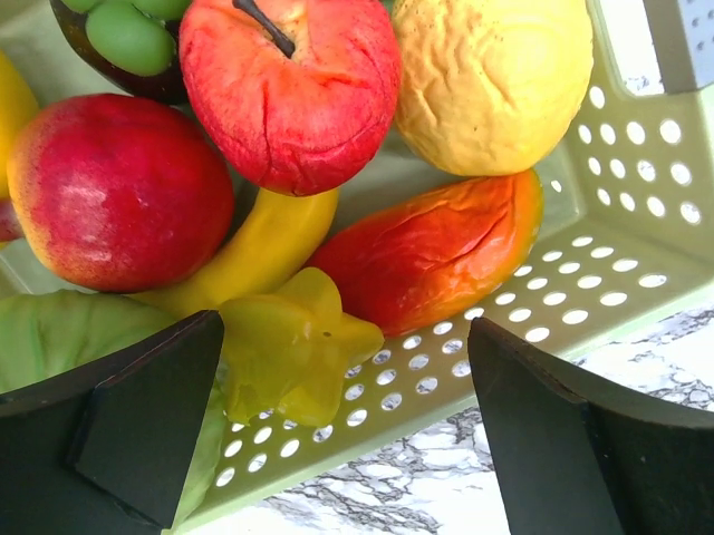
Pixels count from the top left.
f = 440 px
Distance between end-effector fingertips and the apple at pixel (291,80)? 7.8cm
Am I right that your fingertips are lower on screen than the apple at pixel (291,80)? yes
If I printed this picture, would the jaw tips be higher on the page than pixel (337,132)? no
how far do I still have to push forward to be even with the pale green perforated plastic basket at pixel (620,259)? 2.9cm
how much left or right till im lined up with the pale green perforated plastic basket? right by 10.7cm
